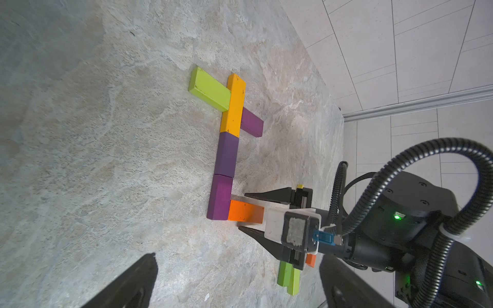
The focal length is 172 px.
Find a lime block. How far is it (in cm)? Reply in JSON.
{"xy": [209, 89], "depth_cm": 23.2}
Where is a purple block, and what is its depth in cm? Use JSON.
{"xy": [252, 123], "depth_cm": 29.7}
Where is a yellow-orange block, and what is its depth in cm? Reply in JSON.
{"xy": [233, 103], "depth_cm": 26.4}
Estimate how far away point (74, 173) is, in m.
0.144
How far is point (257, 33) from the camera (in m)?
0.334
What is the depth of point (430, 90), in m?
0.620
